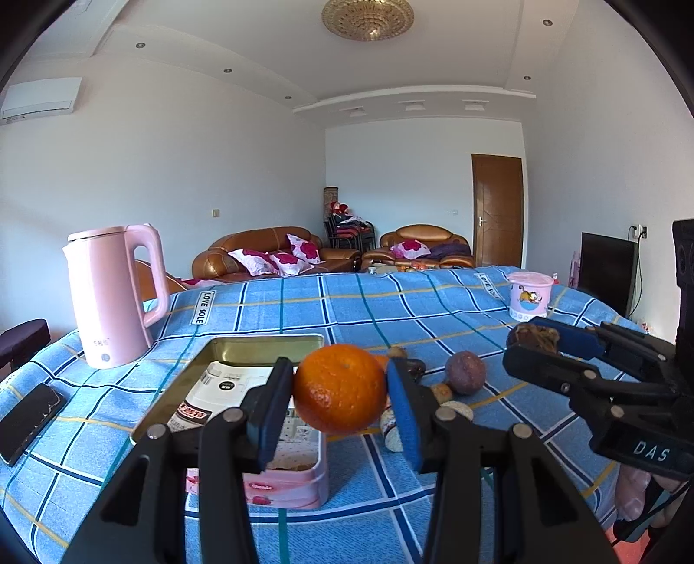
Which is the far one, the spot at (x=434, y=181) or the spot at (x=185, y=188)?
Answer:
spot at (x=434, y=181)
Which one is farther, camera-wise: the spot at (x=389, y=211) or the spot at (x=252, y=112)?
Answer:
spot at (x=389, y=211)
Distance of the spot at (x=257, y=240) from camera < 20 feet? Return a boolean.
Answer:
true
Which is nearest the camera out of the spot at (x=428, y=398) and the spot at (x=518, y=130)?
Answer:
spot at (x=428, y=398)
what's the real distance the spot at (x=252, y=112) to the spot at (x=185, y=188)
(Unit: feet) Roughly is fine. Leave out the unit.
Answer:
5
